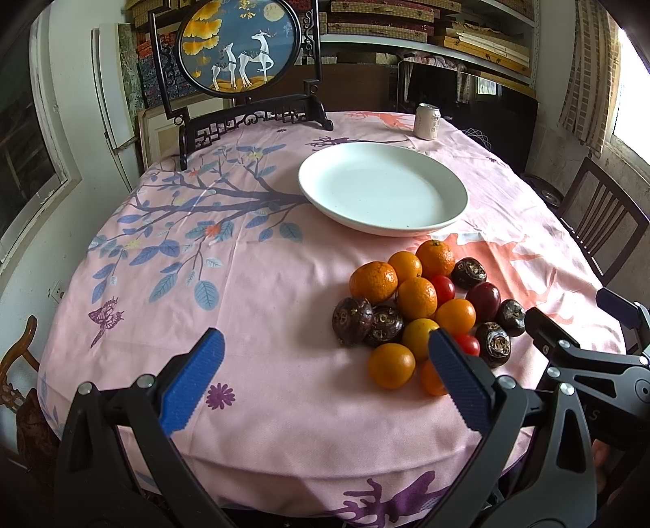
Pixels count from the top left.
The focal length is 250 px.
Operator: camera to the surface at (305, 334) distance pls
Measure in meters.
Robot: The depth is 0.215 meters.
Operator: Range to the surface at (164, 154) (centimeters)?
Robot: About 53.7 centimeters from the camera.
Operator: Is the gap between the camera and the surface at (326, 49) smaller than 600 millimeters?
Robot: No.
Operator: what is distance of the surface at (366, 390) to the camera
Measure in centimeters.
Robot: Around 17.6 centimeters.
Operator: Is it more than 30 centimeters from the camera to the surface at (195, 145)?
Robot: Yes.
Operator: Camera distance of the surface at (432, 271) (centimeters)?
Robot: I'd estimate 23.9 centimeters.
